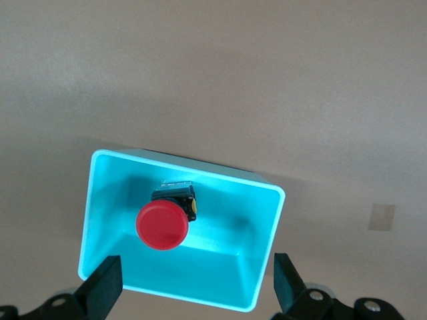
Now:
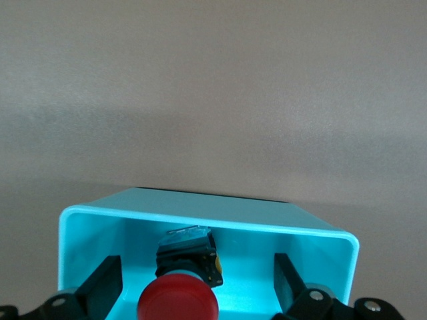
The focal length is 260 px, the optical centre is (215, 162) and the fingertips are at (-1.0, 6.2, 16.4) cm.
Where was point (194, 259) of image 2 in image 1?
[177, 199]
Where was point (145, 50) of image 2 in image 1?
[158, 47]
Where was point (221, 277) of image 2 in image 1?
[194, 215]
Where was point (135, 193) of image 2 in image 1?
[140, 151]
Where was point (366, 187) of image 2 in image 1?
[313, 167]
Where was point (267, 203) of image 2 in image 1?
[236, 169]
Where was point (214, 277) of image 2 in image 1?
[190, 214]
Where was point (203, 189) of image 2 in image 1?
[191, 155]
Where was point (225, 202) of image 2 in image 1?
[206, 164]
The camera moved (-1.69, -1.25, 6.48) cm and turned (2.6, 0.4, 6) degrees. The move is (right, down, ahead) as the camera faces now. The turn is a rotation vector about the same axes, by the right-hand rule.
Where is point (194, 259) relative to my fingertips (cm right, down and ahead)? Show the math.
Match in image 1: (177, 199)
Lens distortion: small
Corrected for the turn = (177, 199) rotated by (-2.6, -0.4, -6) degrees = (180, 215)
Shift in y = 215 - 259 = -44 px
Pixels from centre = 215 - 162 = 53 px
Depth = (focal length * move down - pixels from centre * move ahead) / shift = (260 * (-1.25) - 53 * 6.48) / (-44) = (-325 - 343.44) / (-44) = -668.44 / (-44) = 15.2 cm
Right of the camera = (x - centre x) * depth / focal length = (194 - 215) * 15.2 / 260 = -1.2 cm
Down from the camera = (y - centre y) * depth / focal length = (259 - 162) * 15.2 / 260 = 5.7 cm
Offset = (right, down, depth) - fingertips = (-1.2, 5.7, 15.2) - (-1.0, 6.2, 16.4) = (-0.2, -0.5, -1.2) cm
Would the fingertips close on that exact spot? yes
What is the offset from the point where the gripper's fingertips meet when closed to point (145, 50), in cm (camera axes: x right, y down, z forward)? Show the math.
Match in image 1: (158, 47)
Lens distortion: small
Corrected for the turn = (158, 47) rotated by (-2.6, -0.4, -6) degrees = (146, 67)
Shift in y = 67 - 50 = 17 px
Pixels from centre = 67 - 162 = -95 px
Depth = (focal length * move down - pixels from centre * move ahead) / shift = (260 * (-1.25) - (-95) * 6.48) / 17 = (-325 - (-615.6)) / 17 = 290.6 / 17 = 17.1 cm
Right of the camera = (x - centre x) * depth / focal length = (145 - 215) * 17.1 / 260 = -4.6 cm
Down from the camera = (y - centre y) * depth / focal length = (50 - 162) * 17.1 / 260 = -7.4 cm
Offset = (right, down, depth) - fingertips = (-4.6, -7.4, 17.1) - (-1.0, 6.2, 16.4) = (-3.6, -13.6, 0.7) cm
Would the fingertips close on that exact spot? no
